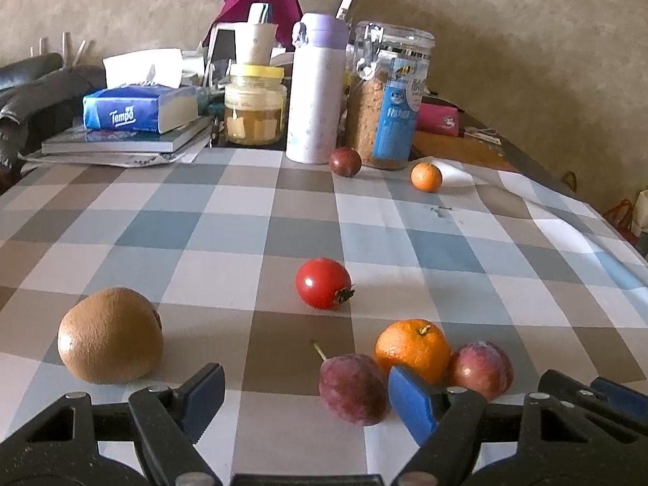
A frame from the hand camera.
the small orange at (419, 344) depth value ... 19.1 cm
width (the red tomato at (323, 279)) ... 3.3 cm
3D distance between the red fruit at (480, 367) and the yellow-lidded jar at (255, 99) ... 43.3 cm
